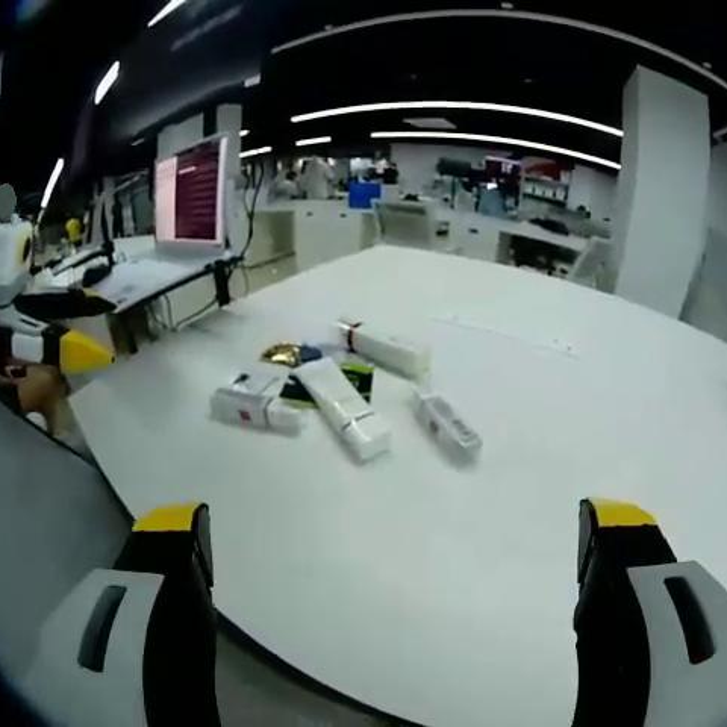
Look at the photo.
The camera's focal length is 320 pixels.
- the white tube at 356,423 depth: 32.2 centimeters
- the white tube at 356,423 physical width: 4.6 centimeters
